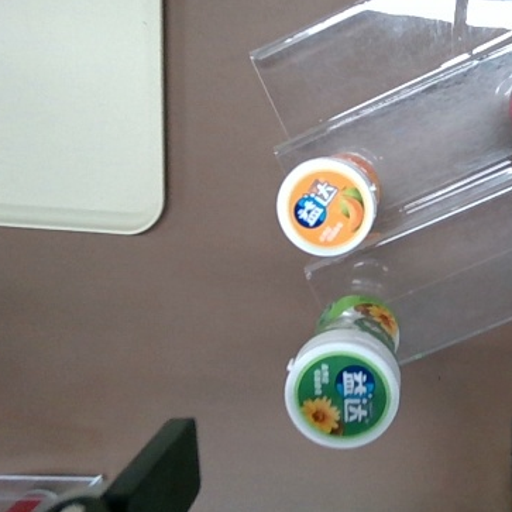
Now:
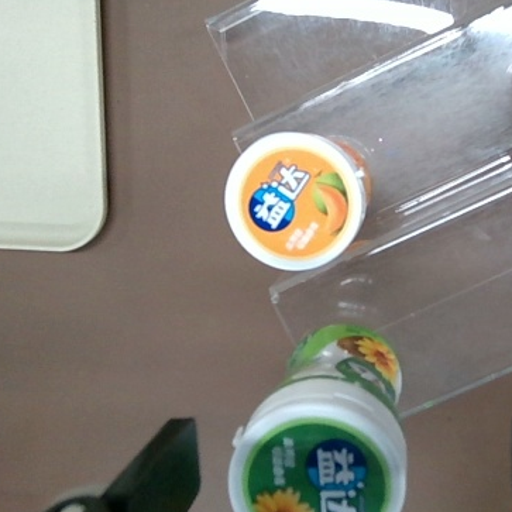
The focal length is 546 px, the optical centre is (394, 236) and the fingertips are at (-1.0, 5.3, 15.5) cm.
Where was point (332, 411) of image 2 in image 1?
[352, 347]
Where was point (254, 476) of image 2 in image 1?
[302, 388]
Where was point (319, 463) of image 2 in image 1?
[344, 381]
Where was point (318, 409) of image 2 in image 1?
[343, 346]
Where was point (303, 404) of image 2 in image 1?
[334, 343]
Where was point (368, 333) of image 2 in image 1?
[376, 302]
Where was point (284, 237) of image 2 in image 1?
[318, 232]
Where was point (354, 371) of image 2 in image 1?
[366, 326]
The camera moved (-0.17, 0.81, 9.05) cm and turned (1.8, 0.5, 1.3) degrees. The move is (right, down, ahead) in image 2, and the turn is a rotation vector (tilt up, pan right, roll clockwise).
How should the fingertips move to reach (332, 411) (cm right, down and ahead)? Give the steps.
Same point in image 1: (352, 347)
Lens distortion: small
With the camera's turn undone = (352, 347) rotated by (-1.8, -0.5, -1.3) degrees = (350, 366)
Shift in y = 366 − 411 = -45 px
Pixels from centre = 366 − 236 = 130 px
Depth = (focal length × move down − pixels from centre × move ahead) ÷ shift = (546 × 0.81 − 130 × 9.05) ÷ (-45) = (442.26 − 1176.5) ÷ (-45) = -734.24 ÷ (-45) = 16.3 cm
Right of the camera = (x − centre x) × depth ÷ focal length = (332 − 394) × 16.3 ÷ 546 = -1.9 cm
Down from the camera = (y − centre y) × depth ÷ focal length = (411 − 236) × 16.3 ÷ 546 = 5.2 cm
Offset = (right, down, depth) − fingertips = (-1.9, 5.2, 16.3) − (-1.0, 5.3, 15.5) = (-0.9, -0.1, 0.8) cm
Would closing now pinch that exact spot? maybe
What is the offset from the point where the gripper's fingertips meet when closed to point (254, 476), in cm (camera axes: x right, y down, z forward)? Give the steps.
Same point in image 1: (302, 388)
Lens distortion: small
With the camera's turn undone = (302, 388) rotated by (-1.8, -0.5, -1.3) degrees = (300, 409)
Shift in y = 409 − 476 = -67 px
Pixels from centre = 409 − 236 = 173 px
Depth = (focal length × move down − pixels from centre × move ahead) ÷ shift = (546 × 0.81 − 173 × 9.05) ÷ (-67) = (442.26 − 1565.65) ÷ (-67) = -1123.39 ÷ (-67) = 16.8 cm
Right of the camera = (x − centre x) × depth ÷ focal length = (254 − 394) × 16.8 ÷ 546 = -4.3 cm
Down from the camera = (y − centre y) × depth ÷ focal length = (476 − 236) × 16.8 ÷ 546 = 7.4 cm
Offset = (right, down, depth) − fingertips = (-4.3, 7.4, 16.8) − (-1.0, 5.3, 15.5) = (-3.3, 2.1, 1.3) cm
Would closing now pinch that exact spot? no
